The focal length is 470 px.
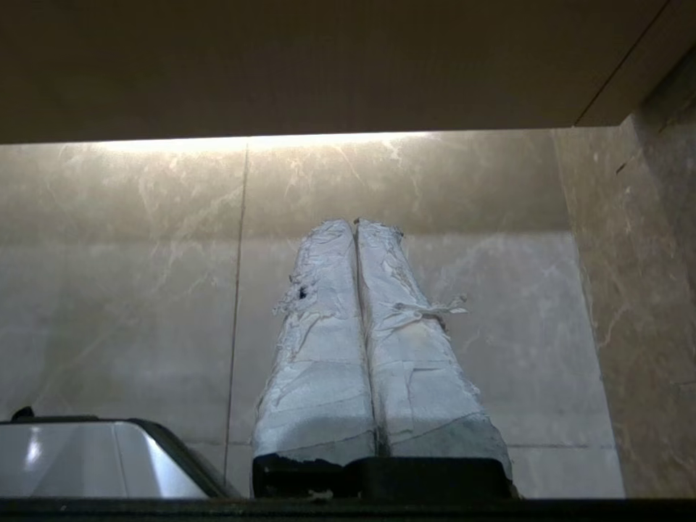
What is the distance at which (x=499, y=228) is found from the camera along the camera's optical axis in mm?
811

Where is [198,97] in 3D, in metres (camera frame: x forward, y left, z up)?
(0.555, 0.181, 0.198)

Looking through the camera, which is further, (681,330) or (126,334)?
(126,334)

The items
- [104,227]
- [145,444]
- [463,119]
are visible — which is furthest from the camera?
[104,227]

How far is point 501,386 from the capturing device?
71.4 centimetres

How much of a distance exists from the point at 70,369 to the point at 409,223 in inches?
23.87

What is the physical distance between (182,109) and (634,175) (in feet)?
1.957

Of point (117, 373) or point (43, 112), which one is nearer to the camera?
point (43, 112)

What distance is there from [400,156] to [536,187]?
240 mm

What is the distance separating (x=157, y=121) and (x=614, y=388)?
729 millimetres

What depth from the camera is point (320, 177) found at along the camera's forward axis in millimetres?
844

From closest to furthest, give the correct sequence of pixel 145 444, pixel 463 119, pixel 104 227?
pixel 145 444, pixel 463 119, pixel 104 227

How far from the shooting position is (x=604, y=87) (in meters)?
0.583

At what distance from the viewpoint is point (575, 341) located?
2.412ft

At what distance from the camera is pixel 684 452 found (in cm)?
56.8

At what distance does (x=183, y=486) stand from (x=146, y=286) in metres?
0.402

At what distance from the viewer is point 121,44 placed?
0.473 meters

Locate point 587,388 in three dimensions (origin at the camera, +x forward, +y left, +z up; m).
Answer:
(0.711, -0.350, -0.187)

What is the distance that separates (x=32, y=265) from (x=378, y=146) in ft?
2.130

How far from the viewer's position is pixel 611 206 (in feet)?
2.291

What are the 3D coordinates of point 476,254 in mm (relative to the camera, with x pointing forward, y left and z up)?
(793, -211, 10)

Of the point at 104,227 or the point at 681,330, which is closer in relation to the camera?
the point at 681,330

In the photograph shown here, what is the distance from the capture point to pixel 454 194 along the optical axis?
836 millimetres
